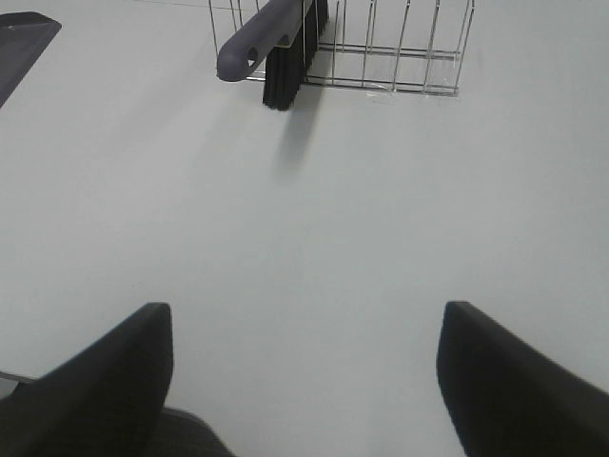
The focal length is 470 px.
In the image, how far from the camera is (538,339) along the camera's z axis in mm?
368

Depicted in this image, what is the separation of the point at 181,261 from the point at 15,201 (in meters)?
0.191

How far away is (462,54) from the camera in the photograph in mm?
612

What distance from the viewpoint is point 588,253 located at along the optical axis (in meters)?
0.418

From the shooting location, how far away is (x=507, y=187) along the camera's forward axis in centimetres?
47.1

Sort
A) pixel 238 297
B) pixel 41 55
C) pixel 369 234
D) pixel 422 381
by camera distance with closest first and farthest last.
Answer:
pixel 422 381, pixel 238 297, pixel 369 234, pixel 41 55

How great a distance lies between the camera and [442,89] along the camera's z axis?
0.581 metres

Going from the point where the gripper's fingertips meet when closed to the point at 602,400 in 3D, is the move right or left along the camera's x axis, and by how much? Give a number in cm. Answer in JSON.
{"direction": "right", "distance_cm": 4.7}

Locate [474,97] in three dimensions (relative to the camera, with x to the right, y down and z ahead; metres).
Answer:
(0.201, -0.135, 0.567)

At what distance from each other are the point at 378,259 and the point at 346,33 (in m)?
0.383

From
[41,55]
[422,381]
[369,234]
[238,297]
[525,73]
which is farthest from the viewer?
[41,55]

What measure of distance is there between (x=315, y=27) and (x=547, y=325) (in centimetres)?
44.3

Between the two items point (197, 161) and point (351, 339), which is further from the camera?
point (197, 161)

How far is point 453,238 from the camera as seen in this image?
0.432m

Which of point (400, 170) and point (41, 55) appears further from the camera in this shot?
point (41, 55)

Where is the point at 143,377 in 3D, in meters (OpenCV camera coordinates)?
(-0.034, 0.034, 0.100)

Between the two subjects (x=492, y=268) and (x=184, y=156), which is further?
(x=184, y=156)

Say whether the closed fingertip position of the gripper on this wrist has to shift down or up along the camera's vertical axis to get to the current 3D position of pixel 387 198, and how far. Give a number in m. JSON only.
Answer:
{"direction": "up", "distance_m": 0.044}

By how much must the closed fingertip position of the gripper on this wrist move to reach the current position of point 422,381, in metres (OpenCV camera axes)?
(0.086, 0.092, 0.229)

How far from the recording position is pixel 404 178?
48.3 cm

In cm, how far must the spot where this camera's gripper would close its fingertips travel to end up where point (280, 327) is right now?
26.6

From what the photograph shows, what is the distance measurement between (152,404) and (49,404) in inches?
1.41

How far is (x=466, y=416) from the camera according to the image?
0.341ft

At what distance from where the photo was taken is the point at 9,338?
1.249 feet

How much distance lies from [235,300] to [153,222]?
0.397 ft

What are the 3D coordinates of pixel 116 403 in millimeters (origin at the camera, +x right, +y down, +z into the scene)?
(-34, 35, 87)
